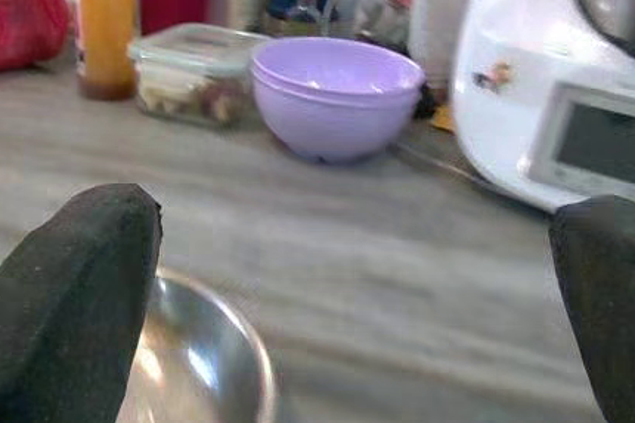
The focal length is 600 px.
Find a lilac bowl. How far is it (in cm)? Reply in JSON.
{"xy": [318, 65], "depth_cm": 53.7}
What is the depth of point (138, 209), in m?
0.090
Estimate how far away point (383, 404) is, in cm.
25.8
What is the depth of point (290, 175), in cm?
46.3
